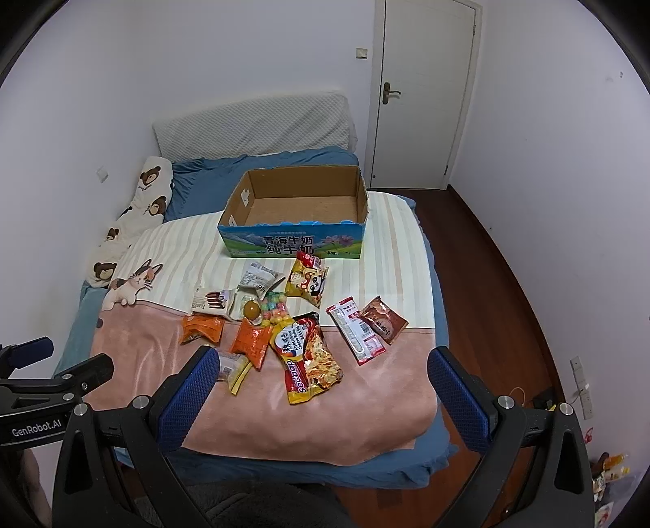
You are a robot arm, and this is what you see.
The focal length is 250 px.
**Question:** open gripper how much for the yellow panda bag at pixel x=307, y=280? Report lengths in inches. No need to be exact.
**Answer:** approx. 3 in

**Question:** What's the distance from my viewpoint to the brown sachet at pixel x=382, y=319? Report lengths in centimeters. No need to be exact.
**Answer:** approx. 49 cm

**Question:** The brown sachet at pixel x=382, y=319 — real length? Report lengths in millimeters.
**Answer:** approx. 90 mm

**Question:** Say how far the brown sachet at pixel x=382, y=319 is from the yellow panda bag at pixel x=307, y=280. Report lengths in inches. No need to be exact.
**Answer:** approx. 7 in

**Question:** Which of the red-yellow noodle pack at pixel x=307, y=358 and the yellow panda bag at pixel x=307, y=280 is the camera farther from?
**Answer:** the yellow panda bag

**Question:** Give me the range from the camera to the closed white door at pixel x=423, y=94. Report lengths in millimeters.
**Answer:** approx. 1423 mm

